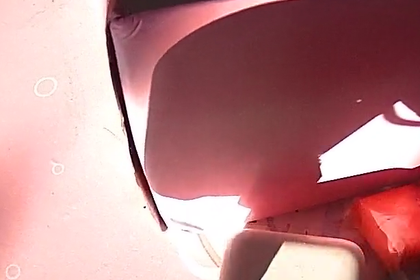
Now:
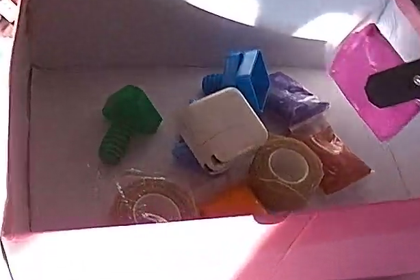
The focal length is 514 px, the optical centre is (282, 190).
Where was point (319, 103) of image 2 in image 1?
out of view
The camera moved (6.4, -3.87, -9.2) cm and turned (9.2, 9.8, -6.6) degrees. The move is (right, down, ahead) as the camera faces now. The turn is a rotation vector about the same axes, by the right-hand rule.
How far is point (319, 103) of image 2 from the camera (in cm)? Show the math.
Same point in image 1: out of view, so can't triangulate
Depth: about 39.5 cm
